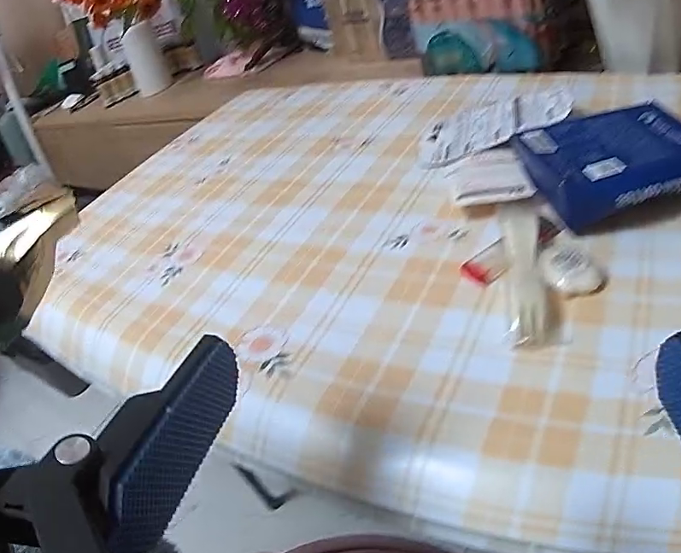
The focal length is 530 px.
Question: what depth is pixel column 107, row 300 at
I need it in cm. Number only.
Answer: 48.3

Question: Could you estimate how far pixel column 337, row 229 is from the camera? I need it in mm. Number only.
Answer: 470

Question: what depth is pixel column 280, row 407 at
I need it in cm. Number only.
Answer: 32.9

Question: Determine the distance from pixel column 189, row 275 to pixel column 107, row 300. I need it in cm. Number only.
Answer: 9.4

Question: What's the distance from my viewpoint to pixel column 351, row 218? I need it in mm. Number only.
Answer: 478

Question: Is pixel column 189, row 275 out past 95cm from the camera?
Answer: no

